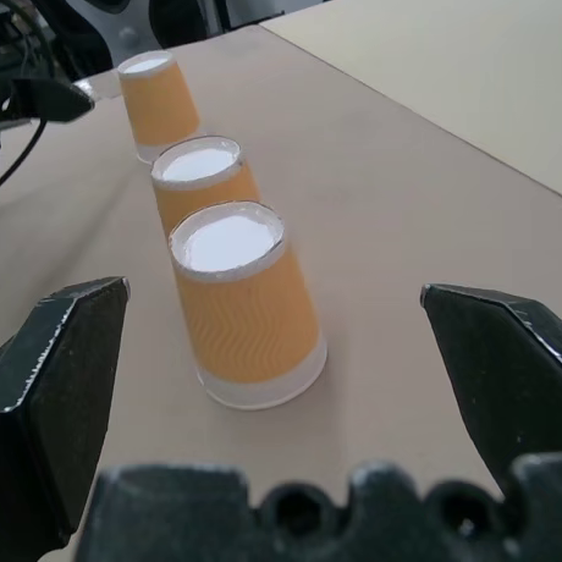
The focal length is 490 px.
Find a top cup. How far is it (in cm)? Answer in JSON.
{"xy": [156, 97], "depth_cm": 41.9}
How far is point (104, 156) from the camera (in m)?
0.491
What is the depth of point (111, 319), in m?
0.091
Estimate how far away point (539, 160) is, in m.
0.343
